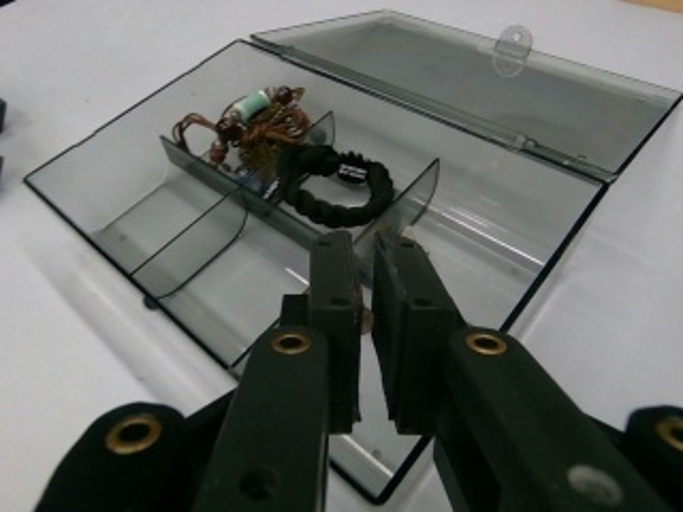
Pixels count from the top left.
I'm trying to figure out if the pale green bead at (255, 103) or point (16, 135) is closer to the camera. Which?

the pale green bead at (255, 103)

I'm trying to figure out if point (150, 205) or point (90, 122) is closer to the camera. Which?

point (150, 205)

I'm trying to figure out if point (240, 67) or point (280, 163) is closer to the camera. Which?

point (280, 163)

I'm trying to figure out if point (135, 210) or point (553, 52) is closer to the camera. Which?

point (135, 210)

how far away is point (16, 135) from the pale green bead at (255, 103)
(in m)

0.181 m

